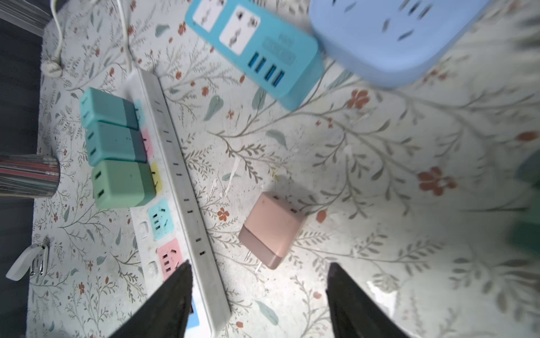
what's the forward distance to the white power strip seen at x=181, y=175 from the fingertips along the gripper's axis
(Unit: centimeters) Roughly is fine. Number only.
13

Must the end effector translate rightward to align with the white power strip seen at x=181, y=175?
No

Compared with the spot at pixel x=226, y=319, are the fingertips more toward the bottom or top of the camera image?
Top

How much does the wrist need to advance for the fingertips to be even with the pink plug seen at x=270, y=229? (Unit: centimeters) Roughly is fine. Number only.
5

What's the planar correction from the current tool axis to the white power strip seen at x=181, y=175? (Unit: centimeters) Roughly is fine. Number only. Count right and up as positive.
-9, -2

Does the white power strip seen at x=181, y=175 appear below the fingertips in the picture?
No

